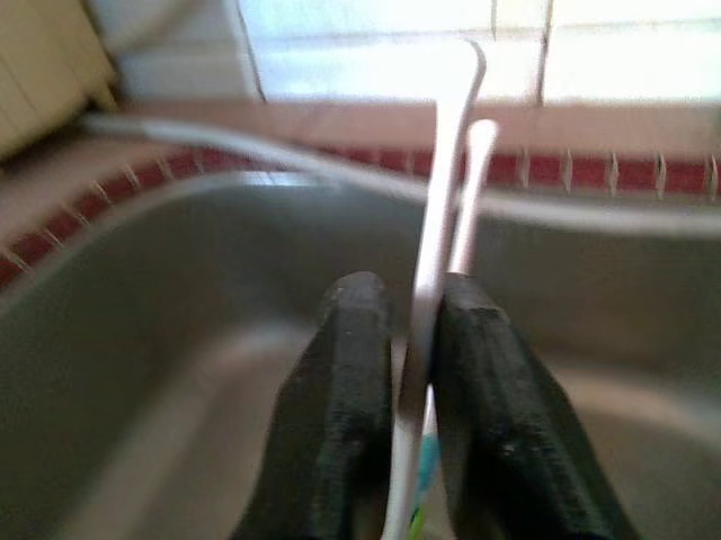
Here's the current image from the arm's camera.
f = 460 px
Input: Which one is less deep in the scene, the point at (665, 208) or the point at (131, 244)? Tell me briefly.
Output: Pretty sure it's the point at (665, 208).
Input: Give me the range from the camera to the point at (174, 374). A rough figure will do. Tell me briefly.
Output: That's 0.30 m.
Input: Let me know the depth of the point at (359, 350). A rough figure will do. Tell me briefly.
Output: It's about 0.07 m away.
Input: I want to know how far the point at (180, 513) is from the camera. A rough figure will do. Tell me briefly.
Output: The point at (180, 513) sits about 0.26 m away.
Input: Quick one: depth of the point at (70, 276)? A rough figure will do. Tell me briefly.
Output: I'd estimate 0.23 m.
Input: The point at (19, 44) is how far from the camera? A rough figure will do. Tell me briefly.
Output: It's 0.26 m away.
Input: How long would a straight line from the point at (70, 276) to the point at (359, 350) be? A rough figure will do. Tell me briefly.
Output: About 0.22 m apart.
